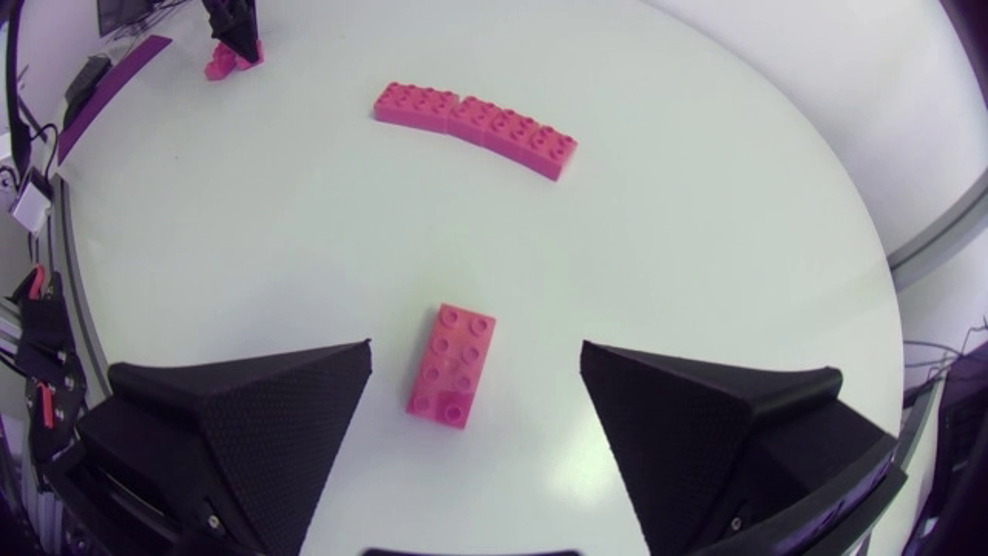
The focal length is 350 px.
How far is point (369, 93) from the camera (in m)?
0.285
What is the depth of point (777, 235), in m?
0.254
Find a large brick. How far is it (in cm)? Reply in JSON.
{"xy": [451, 363], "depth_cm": 17.2}
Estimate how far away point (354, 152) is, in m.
0.254
